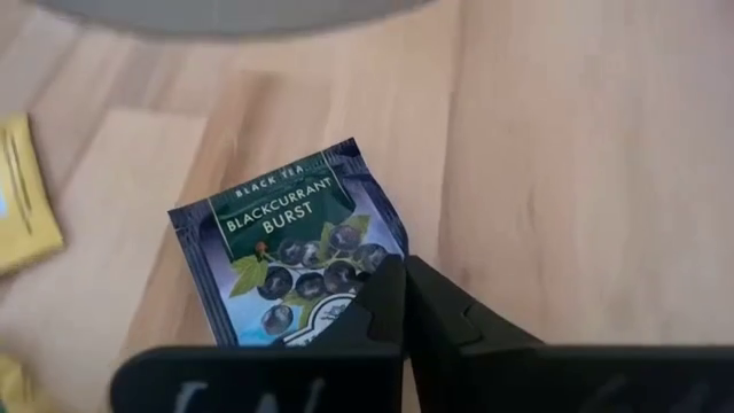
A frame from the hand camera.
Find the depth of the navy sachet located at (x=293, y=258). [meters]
0.114m
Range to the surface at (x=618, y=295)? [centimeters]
11.7cm
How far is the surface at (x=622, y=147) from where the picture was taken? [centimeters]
13.9cm
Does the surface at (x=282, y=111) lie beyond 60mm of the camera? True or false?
True
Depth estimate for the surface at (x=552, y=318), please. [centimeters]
11.4cm
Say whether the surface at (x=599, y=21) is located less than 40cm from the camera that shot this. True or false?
True
